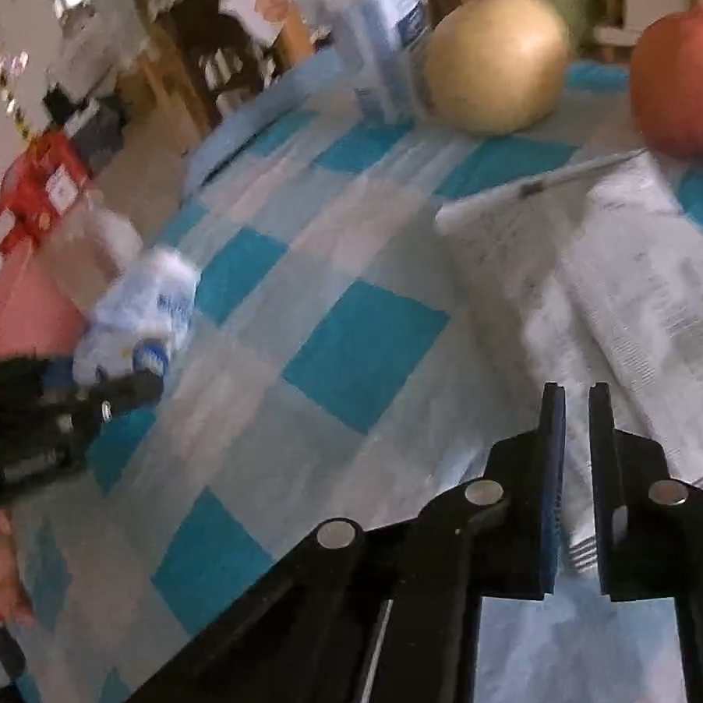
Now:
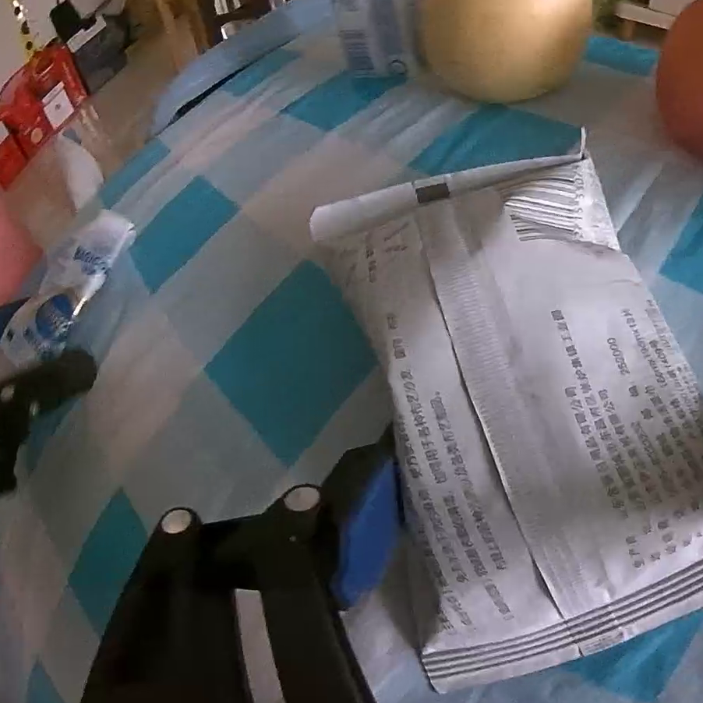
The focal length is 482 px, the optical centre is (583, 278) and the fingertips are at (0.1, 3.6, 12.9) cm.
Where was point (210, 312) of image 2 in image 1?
[278, 330]
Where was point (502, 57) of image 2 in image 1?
[499, 94]
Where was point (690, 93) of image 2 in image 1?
[658, 103]
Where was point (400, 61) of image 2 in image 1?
[409, 110]
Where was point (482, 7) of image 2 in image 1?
[479, 54]
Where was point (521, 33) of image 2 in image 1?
[513, 72]
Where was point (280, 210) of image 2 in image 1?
[329, 244]
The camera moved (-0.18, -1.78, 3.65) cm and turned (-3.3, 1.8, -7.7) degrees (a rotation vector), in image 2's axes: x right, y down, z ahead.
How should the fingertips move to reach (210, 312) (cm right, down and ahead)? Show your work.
In image 1: (278, 330)
Lens distortion: too large to triangulate
Depth: about 13.7 cm
Right of the camera: about -13.7 cm
Down from the camera: about 1.2 cm
Offset = (right, down, depth) - fingertips = (-13.7, 1.2, 13.7) - (0.1, 3.6, 12.9) = (-13.8, -2.4, 0.8) cm
Between the fingers? no
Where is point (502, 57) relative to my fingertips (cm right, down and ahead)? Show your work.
In image 1: (499, 94)
Lens distortion: too large to triangulate
Depth: about 18.1 cm
Right of the camera: about -3.3 cm
Down from the camera: about -9.1 cm
Offset = (right, down, depth) - fingertips = (-3.3, -9.1, 18.1) - (0.1, 3.6, 12.9) = (-3.4, -12.7, 5.2) cm
Between the fingers? no
